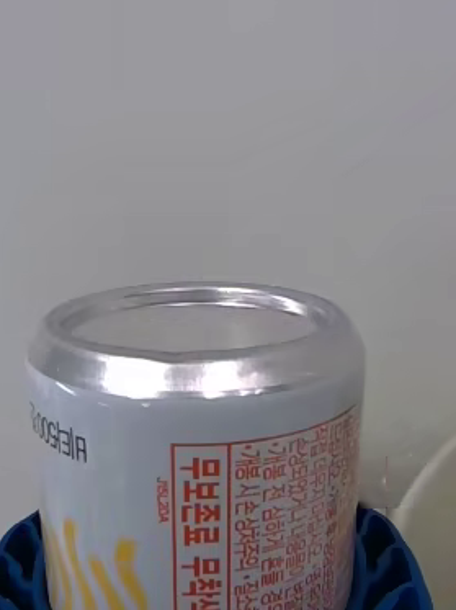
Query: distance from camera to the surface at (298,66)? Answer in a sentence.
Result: Along the camera's viewing axis, the surface at (298,66) is 281mm out.
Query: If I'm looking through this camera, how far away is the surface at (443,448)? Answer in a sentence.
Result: The distance between the lens and the surface at (443,448) is 311mm.
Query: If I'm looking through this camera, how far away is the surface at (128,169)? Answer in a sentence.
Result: Seen from the camera, the surface at (128,169) lies at a depth of 330mm.
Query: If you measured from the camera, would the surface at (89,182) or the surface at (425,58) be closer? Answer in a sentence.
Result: Out of the surface at (89,182) and the surface at (425,58), closest to the camera is the surface at (425,58).
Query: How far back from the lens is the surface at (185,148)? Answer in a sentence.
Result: In this image, the depth of the surface at (185,148) is roughly 315mm.
